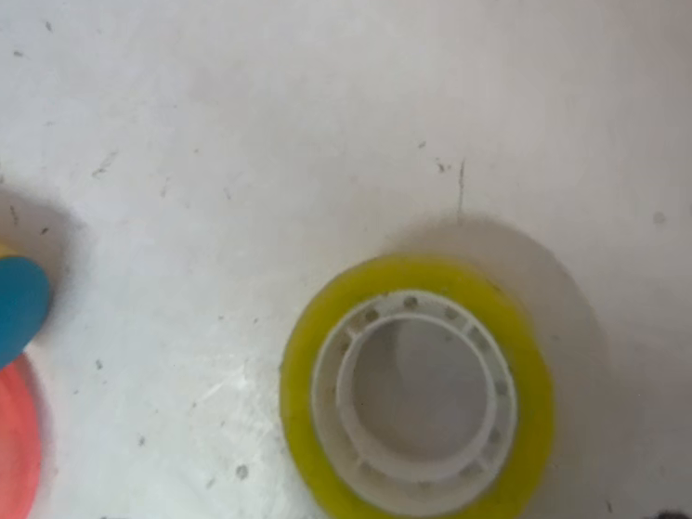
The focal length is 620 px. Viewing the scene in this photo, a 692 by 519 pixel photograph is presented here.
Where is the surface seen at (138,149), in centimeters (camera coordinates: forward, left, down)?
(14.4, 4.6, -2.4)

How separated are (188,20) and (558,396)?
0.109 m

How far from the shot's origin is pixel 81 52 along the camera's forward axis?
14.7cm

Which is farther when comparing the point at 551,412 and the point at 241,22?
the point at 241,22

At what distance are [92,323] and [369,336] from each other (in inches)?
2.58

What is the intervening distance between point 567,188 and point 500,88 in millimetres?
23

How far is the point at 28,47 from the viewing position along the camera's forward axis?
5.95 inches

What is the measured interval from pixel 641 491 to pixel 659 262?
0.130 feet

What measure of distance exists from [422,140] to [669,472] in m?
0.075

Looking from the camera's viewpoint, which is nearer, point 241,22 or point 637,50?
point 637,50

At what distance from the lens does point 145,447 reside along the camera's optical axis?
0.474 feet

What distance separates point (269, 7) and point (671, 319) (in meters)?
0.101

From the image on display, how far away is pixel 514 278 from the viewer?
0.122 m

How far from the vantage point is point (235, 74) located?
13.7cm

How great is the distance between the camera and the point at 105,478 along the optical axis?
147mm

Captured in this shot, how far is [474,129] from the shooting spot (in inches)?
4.86

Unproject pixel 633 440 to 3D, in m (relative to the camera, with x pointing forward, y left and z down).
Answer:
(0.117, -0.054, 0.031)

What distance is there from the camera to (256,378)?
5.40 inches

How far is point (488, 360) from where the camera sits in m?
0.113

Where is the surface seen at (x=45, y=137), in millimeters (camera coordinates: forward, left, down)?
(150, 70, -27)

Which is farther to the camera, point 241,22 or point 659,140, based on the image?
point 241,22
